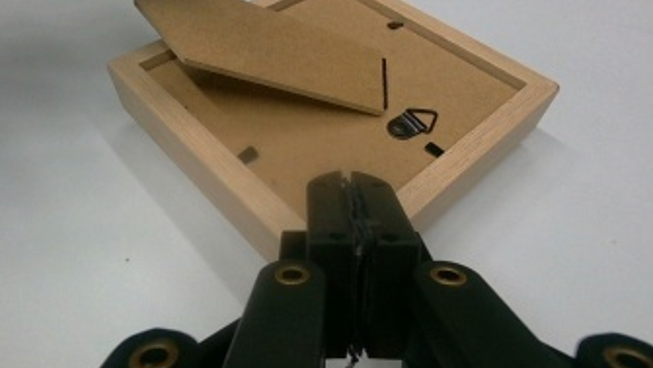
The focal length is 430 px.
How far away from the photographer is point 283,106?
0.490 feet

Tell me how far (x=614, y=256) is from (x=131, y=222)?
17.1 centimetres

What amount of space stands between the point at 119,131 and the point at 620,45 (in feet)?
0.844

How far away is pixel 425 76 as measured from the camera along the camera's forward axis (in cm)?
16.4

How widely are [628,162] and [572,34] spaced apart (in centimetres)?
9.5

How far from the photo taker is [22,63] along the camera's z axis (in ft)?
0.644

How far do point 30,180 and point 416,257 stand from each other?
152 millimetres

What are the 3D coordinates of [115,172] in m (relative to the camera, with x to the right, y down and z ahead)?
(-0.082, -0.005, 0.160)

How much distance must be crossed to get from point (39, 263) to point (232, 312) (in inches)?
2.66

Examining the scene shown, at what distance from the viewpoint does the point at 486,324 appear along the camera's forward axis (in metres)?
0.061

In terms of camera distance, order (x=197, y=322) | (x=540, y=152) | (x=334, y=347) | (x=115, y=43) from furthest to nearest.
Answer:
(x=115, y=43) > (x=540, y=152) > (x=197, y=322) > (x=334, y=347)

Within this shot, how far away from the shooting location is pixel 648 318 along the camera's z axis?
0.139m

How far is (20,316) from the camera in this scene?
0.124 metres

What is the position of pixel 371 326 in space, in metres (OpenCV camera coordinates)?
(0.008, 0.026, 0.077)

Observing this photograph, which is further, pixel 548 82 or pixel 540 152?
pixel 540 152

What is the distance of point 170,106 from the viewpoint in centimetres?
14.1

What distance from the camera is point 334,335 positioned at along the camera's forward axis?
0.078 meters

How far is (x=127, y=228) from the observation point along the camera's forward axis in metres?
0.145

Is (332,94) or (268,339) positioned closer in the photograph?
(268,339)

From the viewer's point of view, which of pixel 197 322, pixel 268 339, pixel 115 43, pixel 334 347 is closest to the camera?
pixel 268 339

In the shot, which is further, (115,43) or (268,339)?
(115,43)

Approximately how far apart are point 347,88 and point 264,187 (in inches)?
1.99

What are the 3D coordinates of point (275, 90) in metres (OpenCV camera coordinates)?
(-0.019, -0.034, 0.154)
